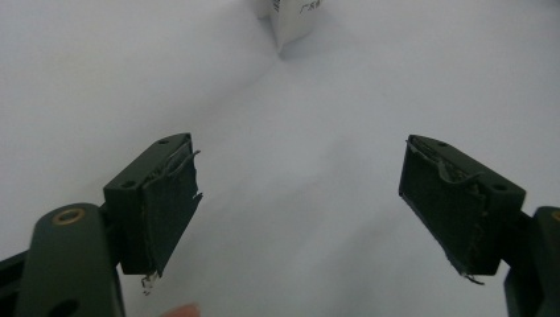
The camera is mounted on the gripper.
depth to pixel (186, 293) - 0.108 meters
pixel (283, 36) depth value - 0.166 meters
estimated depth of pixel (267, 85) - 0.161 meters
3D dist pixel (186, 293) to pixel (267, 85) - 0.110 meters
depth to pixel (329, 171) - 0.139 meters
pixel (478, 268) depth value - 0.075 meters
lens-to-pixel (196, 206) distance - 0.100 meters
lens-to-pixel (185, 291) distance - 0.108 meters
